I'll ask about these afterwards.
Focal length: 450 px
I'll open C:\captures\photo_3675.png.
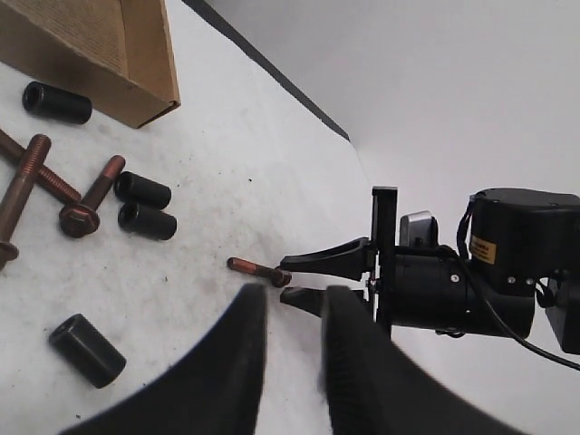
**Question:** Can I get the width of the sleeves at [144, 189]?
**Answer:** Approx. 1.6 centimeters.

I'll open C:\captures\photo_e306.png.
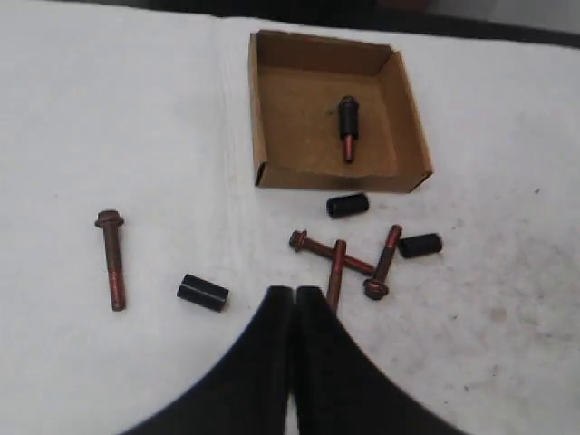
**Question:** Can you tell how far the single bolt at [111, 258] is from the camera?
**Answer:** Approx. 32.5 centimeters.

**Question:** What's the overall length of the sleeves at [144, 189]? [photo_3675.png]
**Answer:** Approx. 3.7 centimeters.

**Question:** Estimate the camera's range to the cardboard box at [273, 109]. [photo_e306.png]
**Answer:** Approx. 43.2 centimeters.

